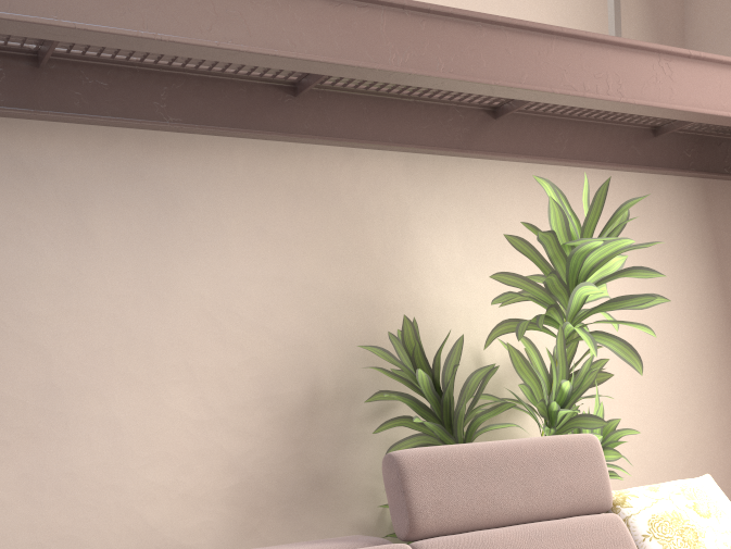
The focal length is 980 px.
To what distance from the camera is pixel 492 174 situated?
4210 millimetres

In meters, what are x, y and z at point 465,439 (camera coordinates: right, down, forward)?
(0.35, 0.56, 3.46)

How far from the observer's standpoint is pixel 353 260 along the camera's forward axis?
3.84 metres

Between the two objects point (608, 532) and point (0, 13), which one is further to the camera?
point (608, 532)

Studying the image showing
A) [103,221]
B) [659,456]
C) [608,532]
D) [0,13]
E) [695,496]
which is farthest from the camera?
[659,456]

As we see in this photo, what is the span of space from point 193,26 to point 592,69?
4.53ft

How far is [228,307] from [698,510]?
1743mm

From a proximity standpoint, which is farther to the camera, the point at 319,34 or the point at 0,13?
the point at 319,34

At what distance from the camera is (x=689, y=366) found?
15.2 feet

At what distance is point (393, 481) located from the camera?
2.76 m

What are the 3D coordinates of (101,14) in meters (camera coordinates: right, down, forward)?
(-0.65, -0.61, 2.77)

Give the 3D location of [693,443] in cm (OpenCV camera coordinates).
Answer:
(155, 76, 458)

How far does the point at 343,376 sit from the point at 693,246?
1943 millimetres

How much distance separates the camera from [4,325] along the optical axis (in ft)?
10.5

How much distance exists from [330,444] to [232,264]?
0.72 meters

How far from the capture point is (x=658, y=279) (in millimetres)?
4594

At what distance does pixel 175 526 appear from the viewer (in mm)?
3326

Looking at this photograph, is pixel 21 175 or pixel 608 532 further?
pixel 21 175

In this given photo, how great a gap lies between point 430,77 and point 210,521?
5.22ft

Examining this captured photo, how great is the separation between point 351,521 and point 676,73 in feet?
6.43

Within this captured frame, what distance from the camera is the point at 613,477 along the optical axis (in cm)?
358

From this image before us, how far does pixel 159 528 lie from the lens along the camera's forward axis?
3.30 meters

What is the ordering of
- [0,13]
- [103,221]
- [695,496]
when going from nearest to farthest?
1. [0,13]
2. [695,496]
3. [103,221]
